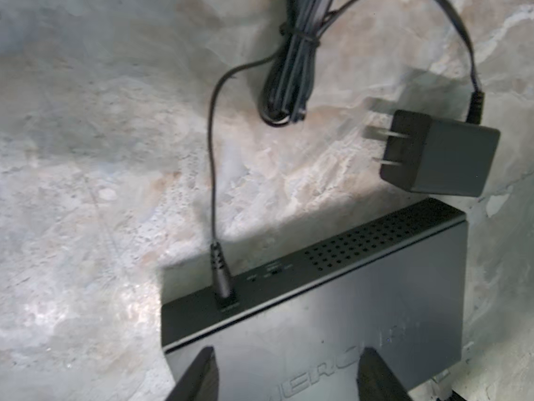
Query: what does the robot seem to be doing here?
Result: it seems to be working with a dark electronic box and its power cable, maybe plugging it in or unplugging it.
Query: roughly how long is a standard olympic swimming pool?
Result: 50 metres
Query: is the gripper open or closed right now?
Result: it's open
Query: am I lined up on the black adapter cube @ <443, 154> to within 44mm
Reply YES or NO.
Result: NO.
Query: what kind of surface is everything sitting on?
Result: it's all on a mottled grey and beige surface that looks like stone or marble.
